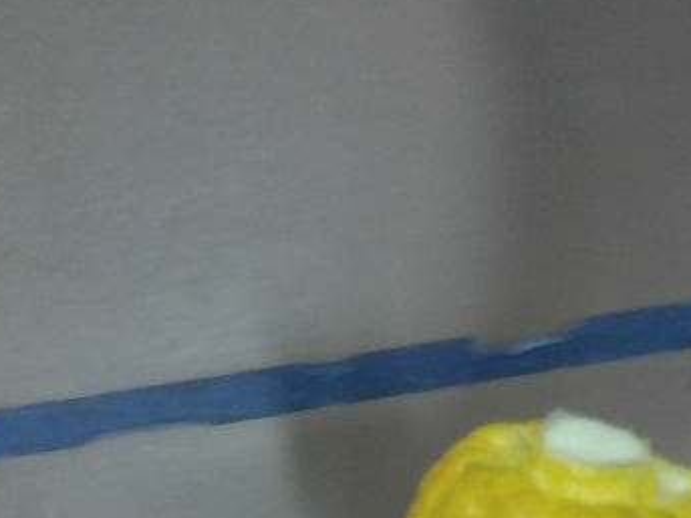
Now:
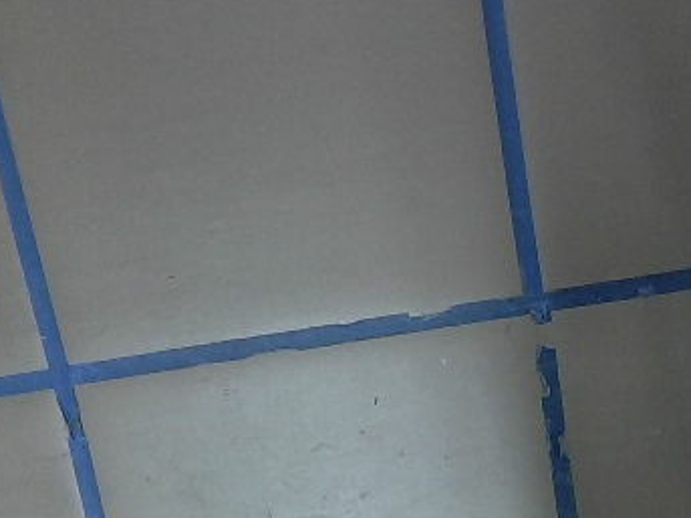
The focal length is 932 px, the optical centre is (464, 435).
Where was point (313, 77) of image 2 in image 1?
out of view
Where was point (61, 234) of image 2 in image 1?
out of view
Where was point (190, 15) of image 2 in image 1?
out of view
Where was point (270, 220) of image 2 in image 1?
[56, 157]
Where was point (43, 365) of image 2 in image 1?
out of view
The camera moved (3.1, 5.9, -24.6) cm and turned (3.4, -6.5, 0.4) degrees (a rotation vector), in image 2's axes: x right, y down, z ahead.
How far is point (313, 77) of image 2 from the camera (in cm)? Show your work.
Match in image 1: out of view, so can't triangulate
Depth by eye ≈ 43.6 cm
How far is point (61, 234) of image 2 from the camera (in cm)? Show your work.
Match in image 1: out of view, so can't triangulate
Depth by eye ≈ 45.2 cm
